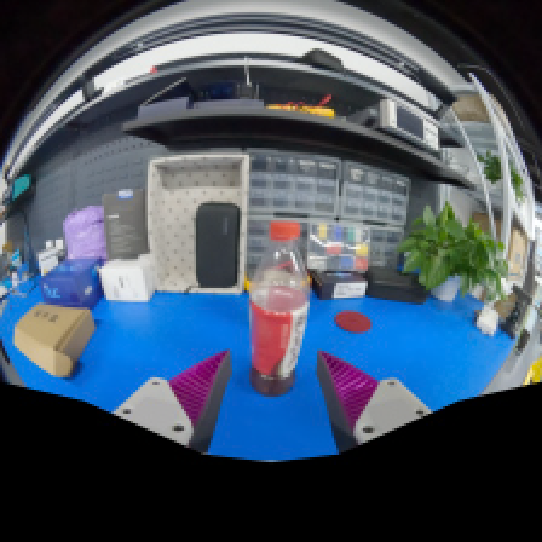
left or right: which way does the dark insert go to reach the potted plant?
right

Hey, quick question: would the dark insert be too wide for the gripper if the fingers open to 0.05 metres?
Yes

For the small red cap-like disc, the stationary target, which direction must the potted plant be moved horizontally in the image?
left

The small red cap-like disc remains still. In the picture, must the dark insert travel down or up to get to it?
down

